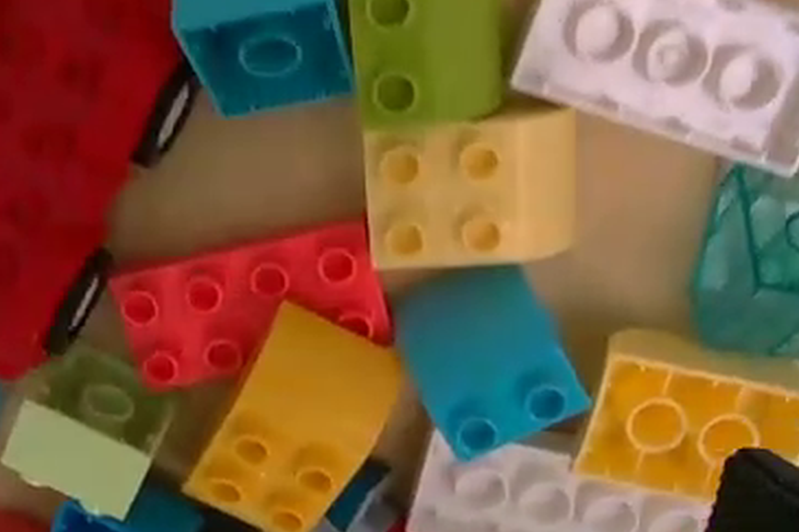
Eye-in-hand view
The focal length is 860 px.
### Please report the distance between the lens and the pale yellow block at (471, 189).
182 millimetres.

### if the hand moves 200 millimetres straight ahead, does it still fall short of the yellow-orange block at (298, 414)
No.

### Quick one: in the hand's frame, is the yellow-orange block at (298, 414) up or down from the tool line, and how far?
55 millimetres down.

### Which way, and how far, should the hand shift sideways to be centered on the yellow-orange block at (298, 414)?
4 millimetres left.

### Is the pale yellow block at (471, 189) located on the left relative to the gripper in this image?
No.

